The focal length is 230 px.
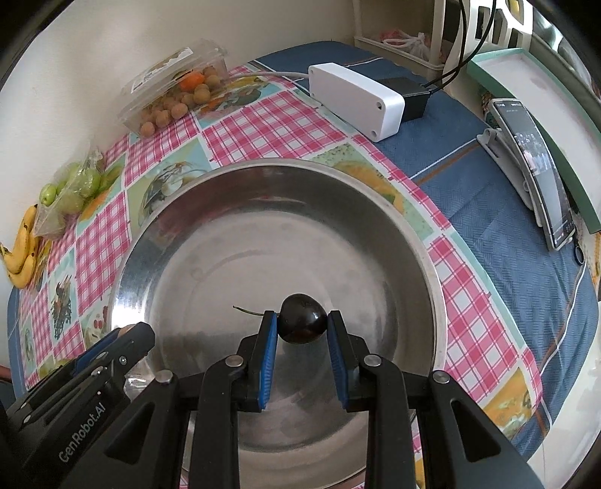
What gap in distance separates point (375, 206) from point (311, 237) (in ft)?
0.168

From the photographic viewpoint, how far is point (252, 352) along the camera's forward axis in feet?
0.280

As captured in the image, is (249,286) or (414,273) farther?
(249,286)

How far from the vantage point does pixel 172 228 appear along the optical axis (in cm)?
16.6

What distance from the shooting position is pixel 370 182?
6.91 inches

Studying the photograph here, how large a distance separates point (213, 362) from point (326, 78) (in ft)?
0.908

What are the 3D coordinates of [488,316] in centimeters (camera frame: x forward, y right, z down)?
(12.3, 13.9, 4.3)

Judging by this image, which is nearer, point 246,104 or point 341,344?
point 341,344

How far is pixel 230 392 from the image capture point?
0.205 feet

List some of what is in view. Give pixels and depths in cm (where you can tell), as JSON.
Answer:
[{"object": "bowl", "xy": [263, 166], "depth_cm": 15.5}, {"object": "phone", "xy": [538, 166]}, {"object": "dark cherry", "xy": [303, 322], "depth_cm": 11.4}, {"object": "white adapter", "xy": [356, 100], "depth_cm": 17.3}]

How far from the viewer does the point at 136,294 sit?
153 millimetres

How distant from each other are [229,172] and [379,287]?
0.133 metres

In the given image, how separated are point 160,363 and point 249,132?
0.237 m

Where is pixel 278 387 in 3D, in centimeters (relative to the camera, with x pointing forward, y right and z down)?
(13.3, -1.4, 8.4)

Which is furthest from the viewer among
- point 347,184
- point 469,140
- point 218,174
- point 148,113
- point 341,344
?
point 148,113

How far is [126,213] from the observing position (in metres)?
0.211

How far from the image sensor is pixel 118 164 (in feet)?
0.862

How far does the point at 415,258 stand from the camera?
0.381ft
